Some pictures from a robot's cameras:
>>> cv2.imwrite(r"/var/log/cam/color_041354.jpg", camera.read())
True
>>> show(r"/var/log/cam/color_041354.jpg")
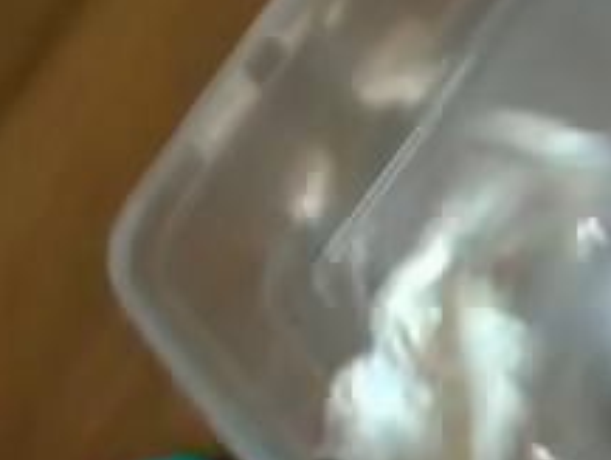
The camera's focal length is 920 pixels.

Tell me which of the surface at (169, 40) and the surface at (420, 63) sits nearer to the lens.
The surface at (420, 63).
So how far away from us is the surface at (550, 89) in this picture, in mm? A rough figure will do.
326 mm.
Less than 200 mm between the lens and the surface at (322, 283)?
Nope.
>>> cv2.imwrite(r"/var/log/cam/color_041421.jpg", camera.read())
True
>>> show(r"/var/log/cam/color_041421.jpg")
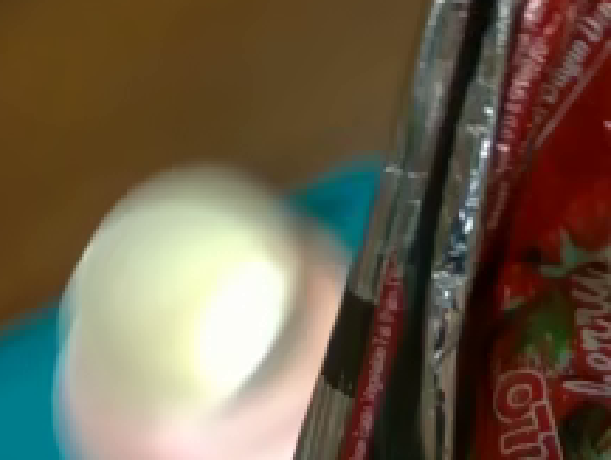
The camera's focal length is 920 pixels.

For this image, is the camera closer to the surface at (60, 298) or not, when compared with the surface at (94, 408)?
Nope.
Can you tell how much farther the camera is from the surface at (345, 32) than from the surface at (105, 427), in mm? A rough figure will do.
64 mm.
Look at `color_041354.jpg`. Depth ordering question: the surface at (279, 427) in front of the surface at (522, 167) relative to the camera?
Yep.
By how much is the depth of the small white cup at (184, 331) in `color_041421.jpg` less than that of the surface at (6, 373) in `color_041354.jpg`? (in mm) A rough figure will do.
127 mm.
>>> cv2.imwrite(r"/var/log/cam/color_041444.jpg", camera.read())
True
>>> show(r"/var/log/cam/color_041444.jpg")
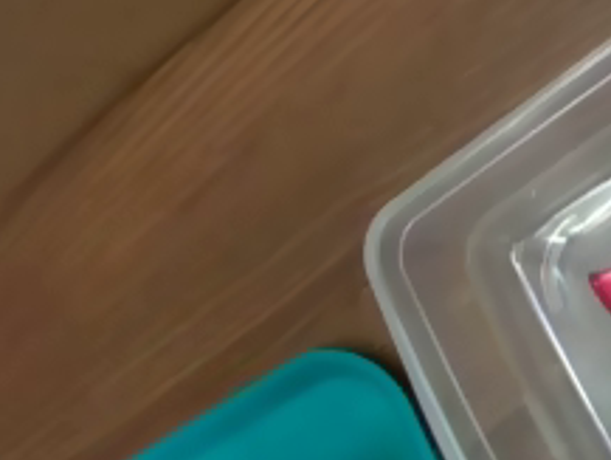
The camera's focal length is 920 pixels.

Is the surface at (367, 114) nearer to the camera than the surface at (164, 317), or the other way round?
The surface at (367, 114).
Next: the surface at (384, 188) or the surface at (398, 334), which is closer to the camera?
The surface at (398, 334).
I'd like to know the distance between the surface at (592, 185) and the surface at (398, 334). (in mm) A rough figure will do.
119 mm.
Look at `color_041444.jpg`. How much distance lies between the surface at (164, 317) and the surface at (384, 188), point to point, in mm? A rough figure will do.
153 mm.
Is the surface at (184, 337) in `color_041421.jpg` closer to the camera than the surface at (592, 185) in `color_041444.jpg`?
Yep.
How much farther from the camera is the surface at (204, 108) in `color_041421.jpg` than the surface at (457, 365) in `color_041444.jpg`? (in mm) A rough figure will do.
112 mm.
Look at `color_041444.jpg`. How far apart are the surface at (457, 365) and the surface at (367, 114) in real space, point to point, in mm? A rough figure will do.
163 mm.
